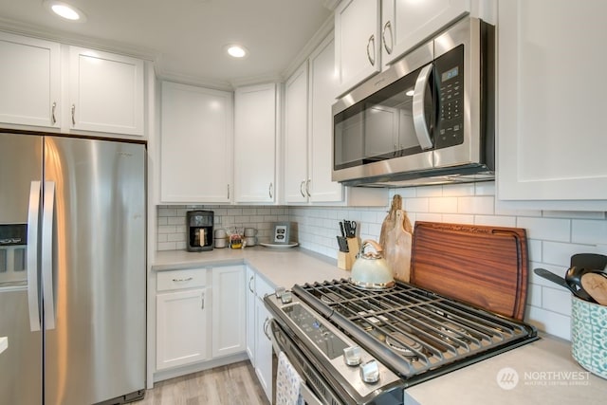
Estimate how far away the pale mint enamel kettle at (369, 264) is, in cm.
132.9
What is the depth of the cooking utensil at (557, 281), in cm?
76.2
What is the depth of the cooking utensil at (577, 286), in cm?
73.2
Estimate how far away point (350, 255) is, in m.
1.83
